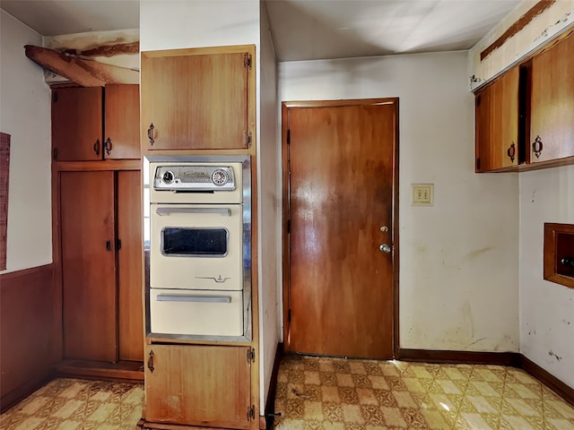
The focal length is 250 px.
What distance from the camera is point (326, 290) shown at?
2.16m

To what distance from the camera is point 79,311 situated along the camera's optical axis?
1.94 metres

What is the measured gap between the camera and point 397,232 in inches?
82.4

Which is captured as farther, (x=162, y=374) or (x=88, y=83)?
(x=88, y=83)

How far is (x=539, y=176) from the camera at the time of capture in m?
1.85

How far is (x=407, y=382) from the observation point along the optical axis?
185cm

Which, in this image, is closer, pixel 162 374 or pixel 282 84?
pixel 162 374

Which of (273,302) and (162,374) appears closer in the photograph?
(162,374)

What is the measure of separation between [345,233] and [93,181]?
200 cm

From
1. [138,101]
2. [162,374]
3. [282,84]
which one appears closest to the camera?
[162,374]

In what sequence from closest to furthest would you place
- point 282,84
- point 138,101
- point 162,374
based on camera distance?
point 162,374, point 138,101, point 282,84

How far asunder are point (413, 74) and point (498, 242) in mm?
1511

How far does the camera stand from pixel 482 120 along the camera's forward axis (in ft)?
6.38

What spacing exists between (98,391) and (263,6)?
8.98 ft

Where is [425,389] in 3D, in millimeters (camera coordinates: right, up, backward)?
(964, -1213, -1771)

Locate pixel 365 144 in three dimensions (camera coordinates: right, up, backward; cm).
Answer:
(65, 58, -211)

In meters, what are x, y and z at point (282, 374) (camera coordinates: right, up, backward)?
(-0.03, -1.22, -1.94)

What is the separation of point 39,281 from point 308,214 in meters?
2.06

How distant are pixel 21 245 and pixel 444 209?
3127 millimetres

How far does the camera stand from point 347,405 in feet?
5.39

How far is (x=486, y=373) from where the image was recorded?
1.93 meters

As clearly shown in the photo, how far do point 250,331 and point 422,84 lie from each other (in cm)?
224

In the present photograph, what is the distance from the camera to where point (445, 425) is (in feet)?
4.86
